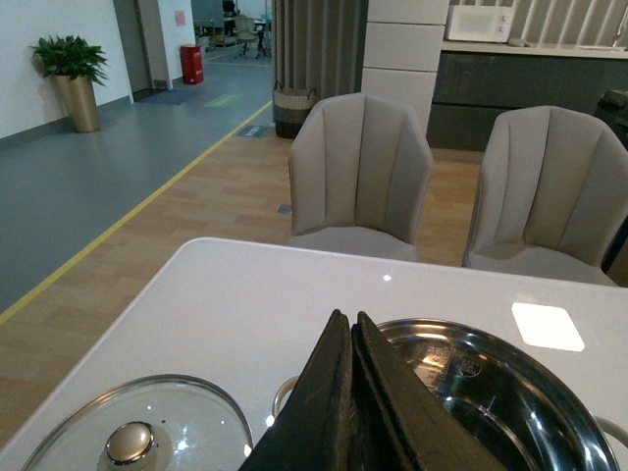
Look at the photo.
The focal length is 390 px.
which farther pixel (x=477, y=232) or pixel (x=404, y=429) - pixel (x=477, y=232)
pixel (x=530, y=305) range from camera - 69 cm
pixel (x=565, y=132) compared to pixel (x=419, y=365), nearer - pixel (x=419, y=365)
